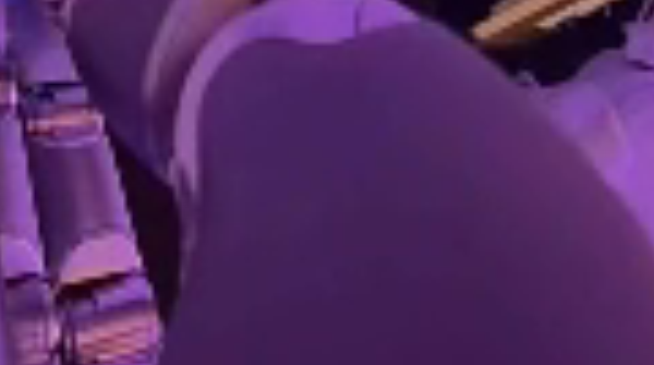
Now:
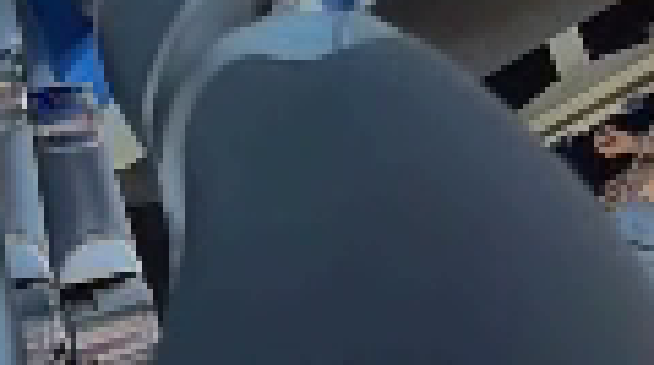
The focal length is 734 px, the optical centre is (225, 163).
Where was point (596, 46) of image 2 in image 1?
out of view
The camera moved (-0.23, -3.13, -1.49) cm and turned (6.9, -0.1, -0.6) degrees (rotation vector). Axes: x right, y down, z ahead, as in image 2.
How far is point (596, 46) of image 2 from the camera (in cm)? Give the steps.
Match in image 1: out of view, so can't triangulate
Depth by eye ≈ 159.7 cm
